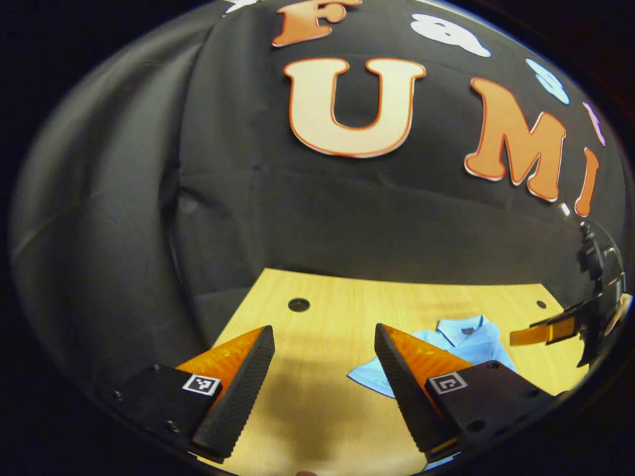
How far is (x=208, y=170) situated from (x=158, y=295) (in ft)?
1.252

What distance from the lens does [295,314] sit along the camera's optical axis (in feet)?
1.488

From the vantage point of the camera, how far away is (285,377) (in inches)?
11.36

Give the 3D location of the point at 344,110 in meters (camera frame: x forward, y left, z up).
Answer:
(0.406, -0.059, 0.338)

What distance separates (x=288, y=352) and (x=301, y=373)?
60 millimetres

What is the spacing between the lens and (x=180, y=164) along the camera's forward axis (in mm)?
425

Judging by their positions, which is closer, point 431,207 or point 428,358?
point 428,358

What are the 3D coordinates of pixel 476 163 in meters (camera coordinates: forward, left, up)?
(0.360, -0.365, 0.200)

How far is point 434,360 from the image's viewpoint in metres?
0.083

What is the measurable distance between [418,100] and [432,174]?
0.206m

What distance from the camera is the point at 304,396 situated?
0.252 meters

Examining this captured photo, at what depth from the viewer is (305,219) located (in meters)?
0.559

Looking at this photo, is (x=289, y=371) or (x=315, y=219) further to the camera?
(x=315, y=219)

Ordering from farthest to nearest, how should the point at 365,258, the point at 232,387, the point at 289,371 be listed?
the point at 365,258
the point at 289,371
the point at 232,387

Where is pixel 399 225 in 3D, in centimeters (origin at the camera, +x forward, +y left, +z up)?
(50.1, -20.6, 3.8)

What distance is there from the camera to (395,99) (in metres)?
0.354

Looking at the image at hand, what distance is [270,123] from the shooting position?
467 millimetres

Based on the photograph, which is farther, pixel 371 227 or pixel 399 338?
pixel 371 227

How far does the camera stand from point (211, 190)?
19.41 inches

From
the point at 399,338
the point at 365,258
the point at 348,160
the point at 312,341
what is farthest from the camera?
the point at 365,258

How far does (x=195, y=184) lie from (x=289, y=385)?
54.9cm

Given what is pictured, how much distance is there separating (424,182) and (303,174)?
0.291 m

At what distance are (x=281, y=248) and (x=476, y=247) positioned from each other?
22.04 inches
